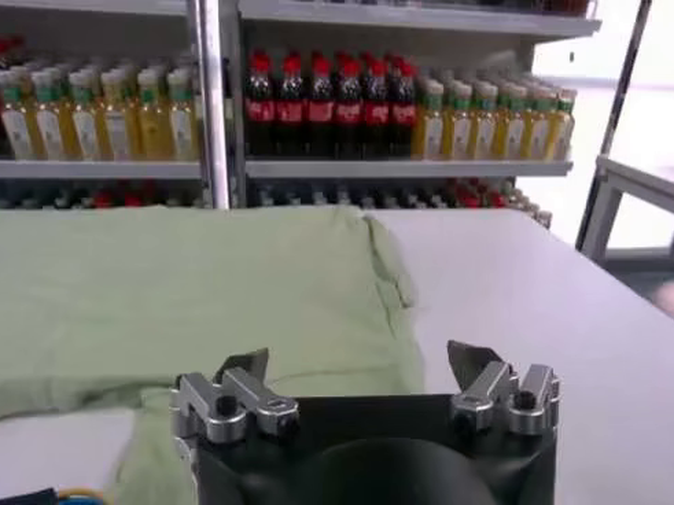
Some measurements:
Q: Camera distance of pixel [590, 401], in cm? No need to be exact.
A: 29 centimeters
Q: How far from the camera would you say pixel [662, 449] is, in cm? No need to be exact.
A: 26 centimeters
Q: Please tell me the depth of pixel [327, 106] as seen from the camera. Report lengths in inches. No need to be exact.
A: 34 inches
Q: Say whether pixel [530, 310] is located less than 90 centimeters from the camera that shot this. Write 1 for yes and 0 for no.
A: 1
